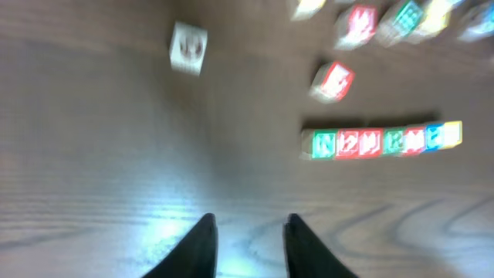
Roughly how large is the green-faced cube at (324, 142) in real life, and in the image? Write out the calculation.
Physical span ≈ 3.1 cm
Edge pixels: (323, 158), (325, 130)
Span in the image = √((325 − 323)² + (158 − 130)²) = 28 px
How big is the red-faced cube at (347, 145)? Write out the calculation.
Physical span ≈ 3.3 cm
Edge pixels: (347, 158), (348, 129)
Span in the image = √((348 − 347)² + (158 − 129)²) = 29 px
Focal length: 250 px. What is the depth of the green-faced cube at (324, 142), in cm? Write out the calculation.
Depth = focal length × physical span ÷ span in the image = 250 × 3.1 ÷ 28 = 27.7 cm
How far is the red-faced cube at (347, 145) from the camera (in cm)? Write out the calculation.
Depth = focal length × physical span ÷ span in the image = 250 × 3.3 ÷ 29 = 28.4 cm
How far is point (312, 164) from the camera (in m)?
0.310
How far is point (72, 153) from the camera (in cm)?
24.5
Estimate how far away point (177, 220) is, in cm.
27.3
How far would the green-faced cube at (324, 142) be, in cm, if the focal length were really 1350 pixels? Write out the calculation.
Depth = focal length × physical span ÷ span in the image = 1350 × 3.1 ÷ 28 = 149.5 cm
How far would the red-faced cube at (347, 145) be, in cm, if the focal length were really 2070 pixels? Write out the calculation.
Depth = focal length × physical span ÷ span in the image = 2070 × 3.3 ÷ 29 = 235.6 cm
